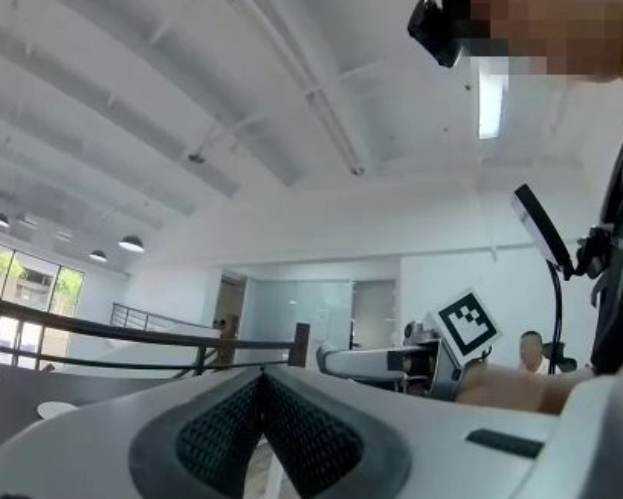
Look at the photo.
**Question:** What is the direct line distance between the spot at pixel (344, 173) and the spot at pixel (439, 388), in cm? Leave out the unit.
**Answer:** 366.6

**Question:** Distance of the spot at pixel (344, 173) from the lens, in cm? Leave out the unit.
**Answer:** 359.3

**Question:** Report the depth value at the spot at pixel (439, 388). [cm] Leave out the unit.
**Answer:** 19.9

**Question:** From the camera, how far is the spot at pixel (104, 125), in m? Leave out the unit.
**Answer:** 2.581

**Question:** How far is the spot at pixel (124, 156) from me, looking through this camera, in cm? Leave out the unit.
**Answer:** 331.0

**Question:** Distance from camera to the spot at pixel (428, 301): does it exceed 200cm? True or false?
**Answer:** True

